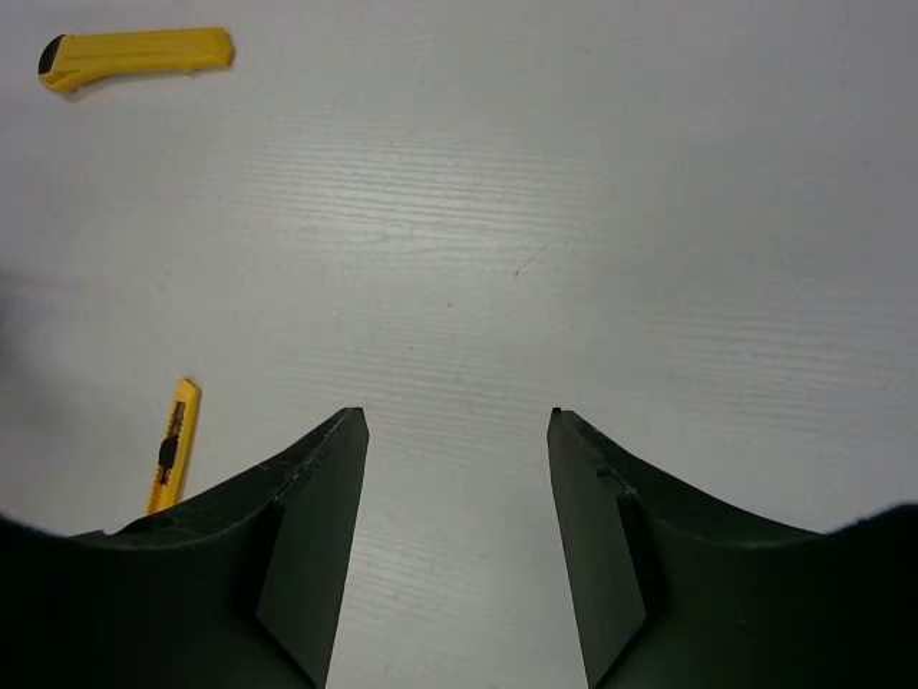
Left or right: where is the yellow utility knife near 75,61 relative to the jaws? Confirmed: left.
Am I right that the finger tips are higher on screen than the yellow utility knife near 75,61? No.
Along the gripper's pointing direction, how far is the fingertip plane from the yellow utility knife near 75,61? I'd say 0.259 m.
